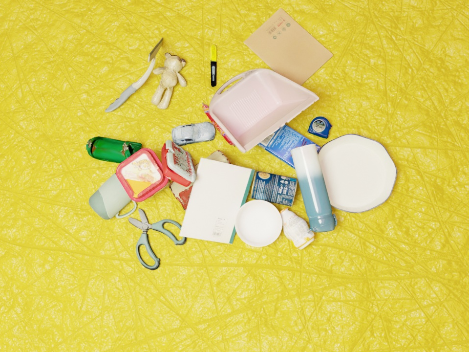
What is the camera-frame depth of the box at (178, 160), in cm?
114.2
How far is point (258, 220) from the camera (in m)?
1.121
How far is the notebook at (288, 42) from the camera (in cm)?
125.7
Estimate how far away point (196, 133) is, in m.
1.215
